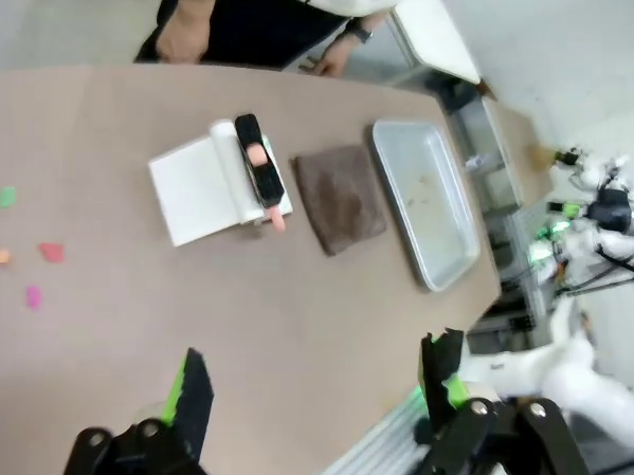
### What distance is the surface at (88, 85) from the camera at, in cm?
37.1 cm.

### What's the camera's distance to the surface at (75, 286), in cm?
32.5 cm.

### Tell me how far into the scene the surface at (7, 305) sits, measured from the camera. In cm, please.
27.2 cm.

